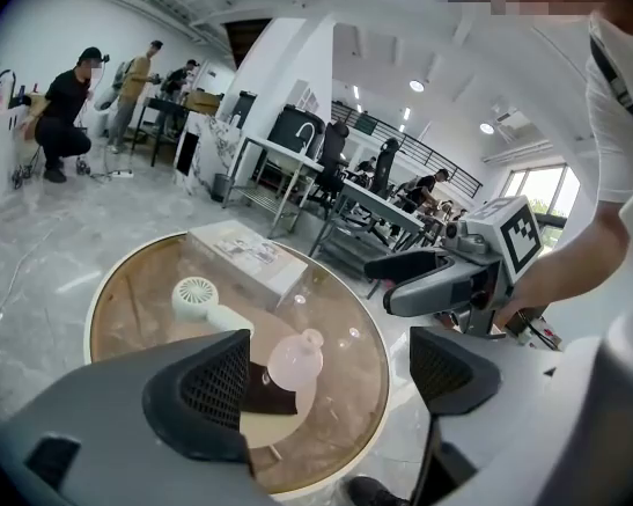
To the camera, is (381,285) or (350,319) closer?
(350,319)

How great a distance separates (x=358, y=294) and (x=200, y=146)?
2.05 m

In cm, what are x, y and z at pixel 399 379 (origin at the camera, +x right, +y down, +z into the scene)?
(50.6, 80.5, 89.7)

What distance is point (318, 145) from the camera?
6.307 ft

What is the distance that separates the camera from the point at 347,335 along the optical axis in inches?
19.20

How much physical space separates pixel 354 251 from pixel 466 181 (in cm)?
747.2

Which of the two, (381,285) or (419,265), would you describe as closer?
(419,265)

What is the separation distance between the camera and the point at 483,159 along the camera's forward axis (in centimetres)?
483.9

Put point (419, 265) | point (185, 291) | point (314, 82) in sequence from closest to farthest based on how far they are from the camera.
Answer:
point (419, 265), point (185, 291), point (314, 82)

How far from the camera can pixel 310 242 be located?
1.96 meters

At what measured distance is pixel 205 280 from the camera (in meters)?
0.28

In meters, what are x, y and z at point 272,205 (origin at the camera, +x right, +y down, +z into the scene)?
(-0.493, -0.524, 1.880)

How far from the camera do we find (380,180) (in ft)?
5.66

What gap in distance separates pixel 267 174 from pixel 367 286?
1.76 meters

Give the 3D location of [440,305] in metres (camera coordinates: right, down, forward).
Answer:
(0.105, 0.046, 0.126)

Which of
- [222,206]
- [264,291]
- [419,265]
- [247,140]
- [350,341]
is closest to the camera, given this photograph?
[419,265]

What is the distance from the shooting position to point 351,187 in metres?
1.28

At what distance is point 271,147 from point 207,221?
0.85 metres

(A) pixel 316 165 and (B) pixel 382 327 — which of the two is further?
(A) pixel 316 165

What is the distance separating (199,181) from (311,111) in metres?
3.09

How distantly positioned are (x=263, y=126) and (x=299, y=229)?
1286 mm

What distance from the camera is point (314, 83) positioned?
2707mm

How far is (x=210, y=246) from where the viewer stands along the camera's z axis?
1.183 feet
